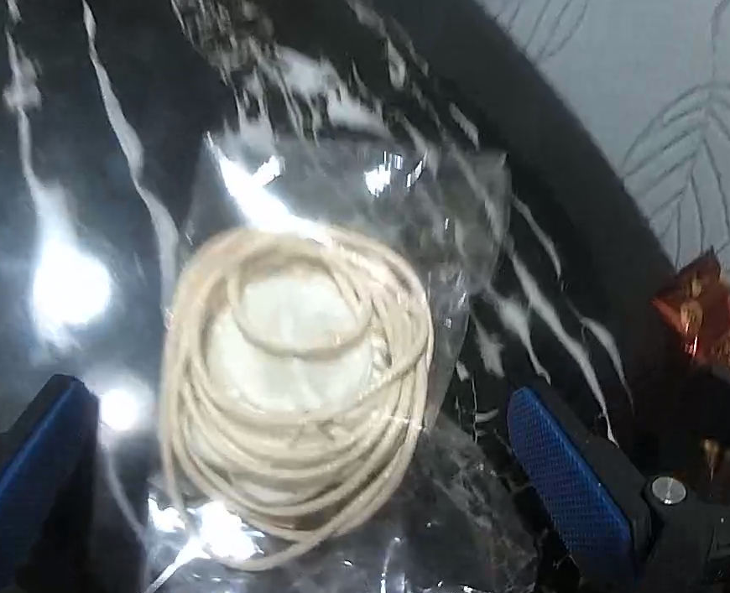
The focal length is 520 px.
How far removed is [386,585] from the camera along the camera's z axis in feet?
0.385

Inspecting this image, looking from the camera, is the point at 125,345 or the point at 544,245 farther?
the point at 544,245

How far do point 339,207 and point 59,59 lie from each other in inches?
4.31

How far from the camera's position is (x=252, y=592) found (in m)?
0.107

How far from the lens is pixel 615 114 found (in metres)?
0.238

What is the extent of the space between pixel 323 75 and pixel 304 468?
13.0 cm

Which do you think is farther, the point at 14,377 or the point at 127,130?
the point at 127,130

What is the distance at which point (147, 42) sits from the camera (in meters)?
0.151

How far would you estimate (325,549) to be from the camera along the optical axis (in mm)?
116

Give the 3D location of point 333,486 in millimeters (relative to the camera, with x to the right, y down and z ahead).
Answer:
(-6, 41, 107)

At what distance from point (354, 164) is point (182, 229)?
57 millimetres

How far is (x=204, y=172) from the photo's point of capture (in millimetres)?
141

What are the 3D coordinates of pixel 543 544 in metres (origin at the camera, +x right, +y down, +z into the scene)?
(0.054, 0.074, 0.133)

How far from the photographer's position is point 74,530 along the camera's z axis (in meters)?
0.099

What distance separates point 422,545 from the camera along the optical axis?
12.4 centimetres

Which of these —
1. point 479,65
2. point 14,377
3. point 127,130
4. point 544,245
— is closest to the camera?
point 14,377

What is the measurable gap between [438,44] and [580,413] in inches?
5.95
